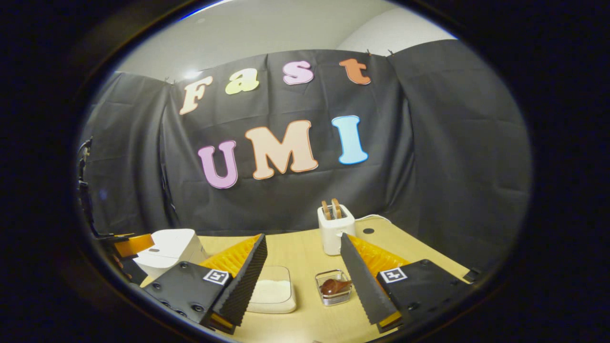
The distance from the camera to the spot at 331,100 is 744 millimeters.
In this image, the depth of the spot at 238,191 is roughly 750 millimeters.
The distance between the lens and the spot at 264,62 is 693 millimeters.
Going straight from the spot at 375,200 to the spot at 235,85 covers 1140 millimeters.
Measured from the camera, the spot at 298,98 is 748 millimeters away.
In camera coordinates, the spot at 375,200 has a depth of 835 millimeters.
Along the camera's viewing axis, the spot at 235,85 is 679 millimeters out.
